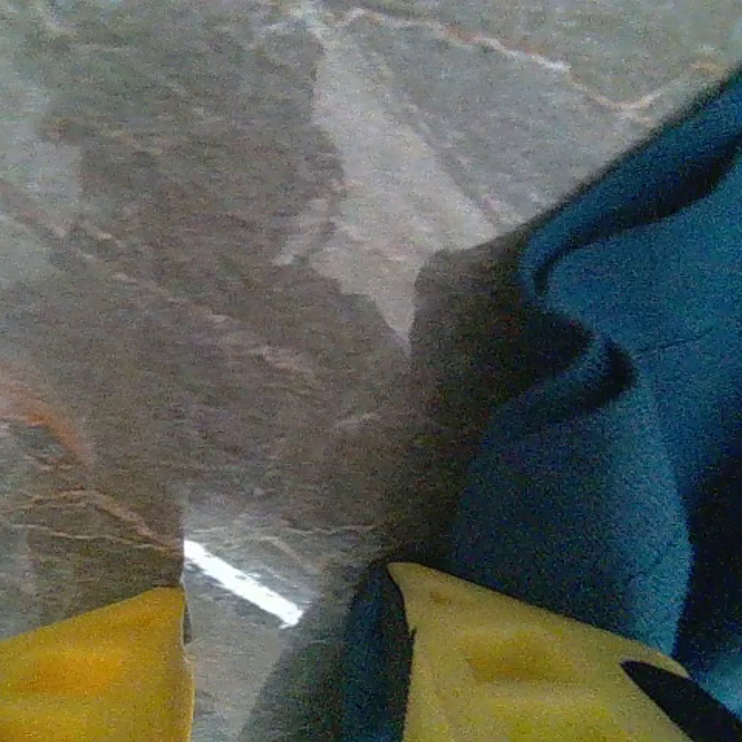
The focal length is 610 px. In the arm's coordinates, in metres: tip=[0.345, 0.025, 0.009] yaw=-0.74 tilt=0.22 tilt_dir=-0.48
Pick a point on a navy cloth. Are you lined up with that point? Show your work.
Navy cloth: pixel (622, 506)
Spot straight below the gripper: (289, 593)
Gap right in the picture ≈ 0.039 m
Gap up in the picture ≈ 0.023 m
Picture right, in the arm's axes = (cos(yaw), sin(yaw)) = (cos(-0.74), sin(-0.74)) = (0.738, -0.674)
Picture up, in the arm's axes = (-sin(yaw), cos(yaw)) = (0.674, 0.738)
Move = gap right × picture right + gap up × picture up = 0.039 × (0.738, -0.674) + 0.023 × (0.674, 0.738) = (0.044, -0.009) m
New position = tip + move = (0.345, 0.025) + (0.044, -0.009) = (0.389, 0.016) m
Distance to move = √(0.044² + (-0.009)²) = 0.045 m
Lined up (within 0.02 m)? 0.045 ≥ 0.02, so no
